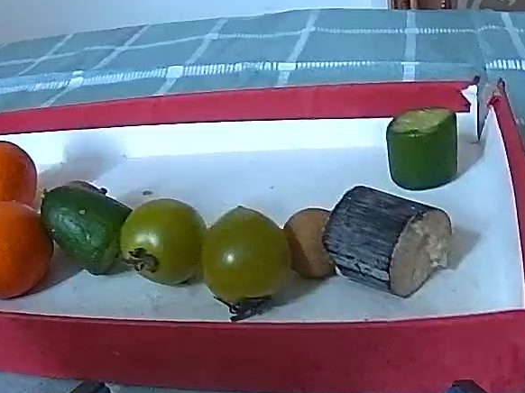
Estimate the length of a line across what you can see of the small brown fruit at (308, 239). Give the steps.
True span ≈ 2.7 cm
Opposite edges: (306, 208), (311, 278)
Span in pixels = √((311 - 306)² + (278 - 208)²) = 70 px
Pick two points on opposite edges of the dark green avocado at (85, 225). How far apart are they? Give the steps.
True span ≈ 3.2 cm
Opposite edges: (64, 255), (107, 194)
Span in pixels = √((107 - 64)² + (255 - 194)²) = 75 px
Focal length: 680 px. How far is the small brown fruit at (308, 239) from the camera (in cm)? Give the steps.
Depth = focal length · true span / span in pixels = 680 · 2.7 / 70 = 26.2 cm
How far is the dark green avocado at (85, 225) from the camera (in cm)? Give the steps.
Depth = focal length · true span / span in pixels = 680 · 3.2 / 75 = 29.0 cm
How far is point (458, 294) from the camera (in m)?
0.244
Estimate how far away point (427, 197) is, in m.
0.304
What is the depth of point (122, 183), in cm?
35.4
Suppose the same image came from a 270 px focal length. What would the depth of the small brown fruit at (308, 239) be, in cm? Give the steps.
Depth = focal length · true span / span in pixels = 270 · 2.7 / 70 = 10.4 cm
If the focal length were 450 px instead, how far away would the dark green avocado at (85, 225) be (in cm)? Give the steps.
Depth = focal length · true span / span in pixels = 450 · 3.2 / 75 = 19.2 cm
